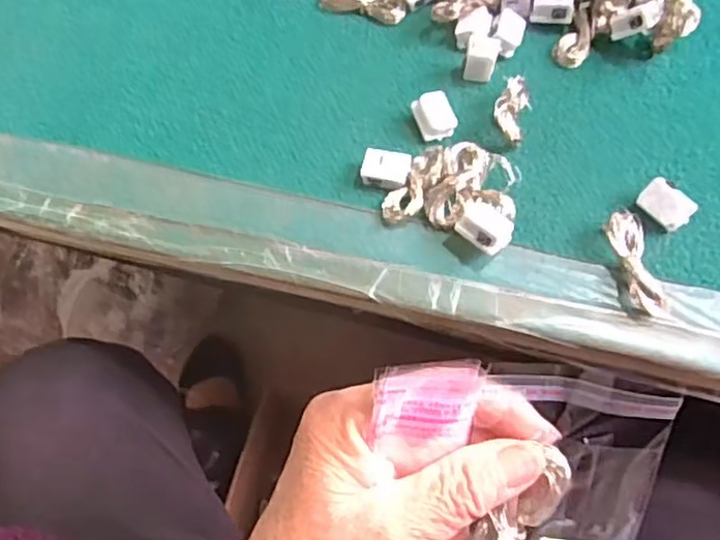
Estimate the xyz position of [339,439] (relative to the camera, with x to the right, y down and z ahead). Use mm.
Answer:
(-7, 57, 224)

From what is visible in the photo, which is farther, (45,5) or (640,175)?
(45,5)

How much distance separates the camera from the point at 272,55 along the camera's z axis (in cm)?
46.1

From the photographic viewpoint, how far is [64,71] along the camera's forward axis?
17.99 inches

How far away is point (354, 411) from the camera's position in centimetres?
22.8

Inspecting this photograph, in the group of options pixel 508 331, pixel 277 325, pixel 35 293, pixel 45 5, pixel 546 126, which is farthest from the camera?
pixel 277 325

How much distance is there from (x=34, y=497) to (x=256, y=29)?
352 mm

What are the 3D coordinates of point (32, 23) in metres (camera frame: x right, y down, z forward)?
(-0.238, -0.180, 0.476)

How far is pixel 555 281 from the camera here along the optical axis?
0.384m

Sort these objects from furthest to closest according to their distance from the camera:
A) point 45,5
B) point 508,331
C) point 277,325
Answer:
point 277,325
point 45,5
point 508,331

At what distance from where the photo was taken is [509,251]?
1.291 ft

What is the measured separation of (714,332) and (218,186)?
0.965 ft

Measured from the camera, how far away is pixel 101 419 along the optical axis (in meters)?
0.456

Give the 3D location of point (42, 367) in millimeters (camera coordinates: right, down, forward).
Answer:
(-232, 72, 479)

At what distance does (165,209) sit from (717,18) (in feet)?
1.292

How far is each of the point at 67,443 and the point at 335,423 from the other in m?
0.295

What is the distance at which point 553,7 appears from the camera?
45.7 centimetres

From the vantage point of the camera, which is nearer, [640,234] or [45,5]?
[640,234]

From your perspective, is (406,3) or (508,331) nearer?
(508,331)

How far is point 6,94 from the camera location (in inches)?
17.62

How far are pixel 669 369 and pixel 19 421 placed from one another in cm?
40.5

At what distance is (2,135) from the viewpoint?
1.424ft

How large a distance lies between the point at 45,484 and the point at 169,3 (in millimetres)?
349
